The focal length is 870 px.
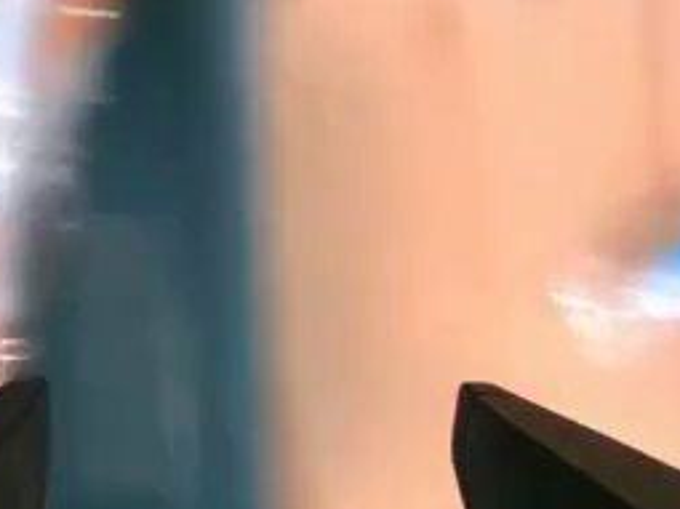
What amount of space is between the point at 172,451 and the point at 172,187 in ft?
0.195

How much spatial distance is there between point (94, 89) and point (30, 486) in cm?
9.5

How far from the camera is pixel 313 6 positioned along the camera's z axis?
175 millimetres

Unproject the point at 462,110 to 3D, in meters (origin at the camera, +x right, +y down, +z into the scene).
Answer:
(0.024, -0.030, 0.188)

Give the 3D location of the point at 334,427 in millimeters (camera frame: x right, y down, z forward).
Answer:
(-2, 40, 203)

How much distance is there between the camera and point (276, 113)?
0.180 m

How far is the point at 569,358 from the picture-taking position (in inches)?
8.25

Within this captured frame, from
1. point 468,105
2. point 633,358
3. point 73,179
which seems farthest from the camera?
point 633,358

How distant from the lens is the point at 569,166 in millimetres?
196

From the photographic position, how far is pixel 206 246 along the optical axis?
182 millimetres

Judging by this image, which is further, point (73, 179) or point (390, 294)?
point (390, 294)

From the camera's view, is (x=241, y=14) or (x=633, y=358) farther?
(x=633, y=358)

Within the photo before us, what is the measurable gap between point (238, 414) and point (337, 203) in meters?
0.053

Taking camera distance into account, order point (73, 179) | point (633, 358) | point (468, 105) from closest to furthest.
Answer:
point (73, 179), point (468, 105), point (633, 358)

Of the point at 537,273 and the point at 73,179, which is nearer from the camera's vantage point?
the point at 73,179

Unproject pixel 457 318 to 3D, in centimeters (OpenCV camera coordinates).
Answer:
(2.5, 1.4, 20.1)

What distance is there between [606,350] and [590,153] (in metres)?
0.046

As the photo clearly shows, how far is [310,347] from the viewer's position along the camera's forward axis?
19.6 cm

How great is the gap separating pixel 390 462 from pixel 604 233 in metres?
0.070

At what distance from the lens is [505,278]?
0.658 ft

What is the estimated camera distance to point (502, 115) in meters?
0.190

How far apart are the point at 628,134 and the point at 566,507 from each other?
0.128 metres

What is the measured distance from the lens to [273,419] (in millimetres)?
199
